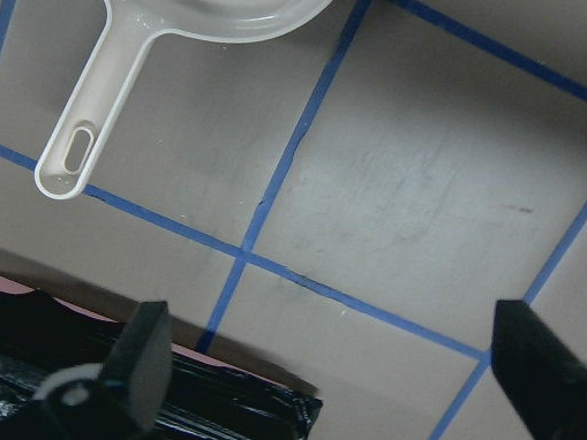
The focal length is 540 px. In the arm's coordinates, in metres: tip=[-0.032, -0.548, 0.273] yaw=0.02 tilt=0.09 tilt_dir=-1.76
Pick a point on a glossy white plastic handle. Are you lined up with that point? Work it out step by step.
Glossy white plastic handle: pixel (84, 124)
Where the gripper would land: (322, 122)
Error right in the image ~ -0.152 m
Error up in the image ~ 0.017 m
Image right, in the arm's axes = (cos(yaw), sin(yaw)) = (cos(0.02), sin(0.02)) = (1.000, 0.020)
Image up, in the arm's axes = (-sin(yaw), cos(yaw)) = (-0.020, 1.000)
Move = error right * image right + error up * image up = -0.152 * (1.000, 0.020) + 0.017 * (-0.020, 1.000) = (-0.152, 0.014) m
New position = tip + move = (-0.032, -0.548) + (-0.152, 0.014) = (-0.184, -0.534) m
Length of the move = sqrt((-0.152)**2 + 0.014**2) = 0.153 m
Lined up (within 0.02 m)? 0.153 >= 0.02, so no
